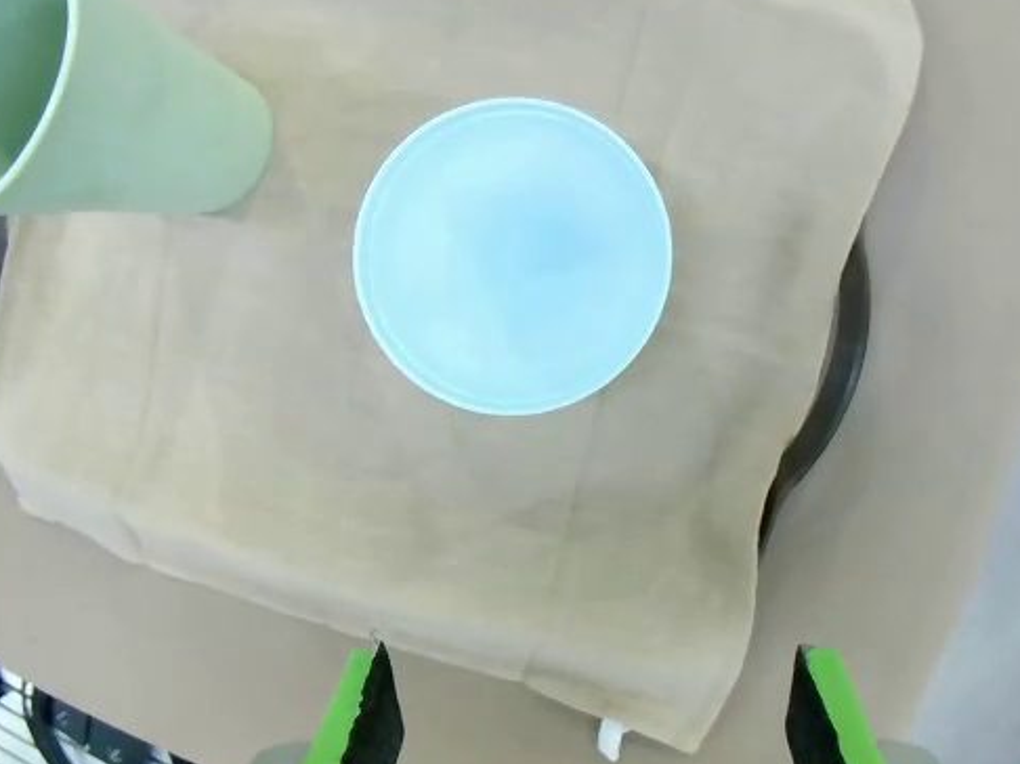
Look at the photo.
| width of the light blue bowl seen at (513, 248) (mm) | 112 |
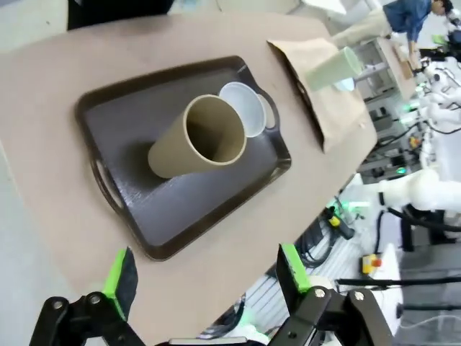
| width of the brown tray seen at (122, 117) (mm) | 287 |
